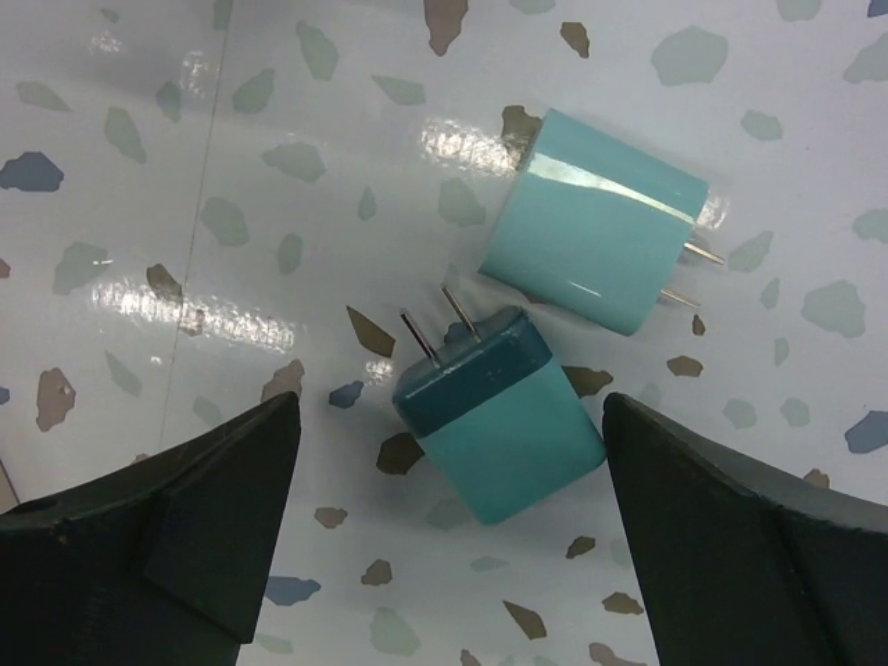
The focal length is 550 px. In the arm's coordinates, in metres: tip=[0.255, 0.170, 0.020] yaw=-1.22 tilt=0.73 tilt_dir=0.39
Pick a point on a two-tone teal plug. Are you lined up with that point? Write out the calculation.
Two-tone teal plug: pixel (491, 408)
Going straight down, the gripper lands at: (449, 406)
Gap right in the image ≈ 0.011 m
Gap up in the image ≈ 0.002 m
Image right, in the arm's axes = (cos(yaw), sin(yaw)) = (cos(-1.22), sin(-1.22)) = (0.344, -0.939)
Image up, in the arm's axes = (-sin(yaw), cos(yaw)) = (0.939, 0.344)
Move = gap right * image right + gap up * image up = 0.011 * (0.344, -0.939) + 0.002 * (0.939, 0.344) = (0.006, -0.010) m
New position = tip + move = (0.255, 0.170) + (0.006, -0.010) = (0.261, 0.160) m
Length of the move = sqrt(0.006^2 + (-0.010)^2) = 0.012 m
Lined up (within 0.02 m)? 0.012 < 0.02, so yes
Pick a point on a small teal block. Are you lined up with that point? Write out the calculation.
Small teal block: pixel (600, 215)
Going straight down, the gripper lands at: (449, 406)
Gap right in the image ≈ 0.035 m
Gap up in the image ≈ 0.049 m
Image right, in the arm's axes = (cos(yaw), sin(yaw)) = (cos(-1.22), sin(-1.22)) = (0.344, -0.939)
Image up, in the arm's axes = (-sin(yaw), cos(yaw)) = (0.939, 0.344)
Move = gap right * image right + gap up * image up = 0.035 * (0.344, -0.939) + 0.049 * (0.939, 0.344) = (0.058, -0.016) m
New position = tip + move = (0.255, 0.170) + (0.058, -0.016) = (0.313, 0.154) m
Length of the move = sqrt(0.058^2 + (-0.016)^2) = 0.060 m
Lined up (within 0.02 m)? 0.060 >= 0.02, so no
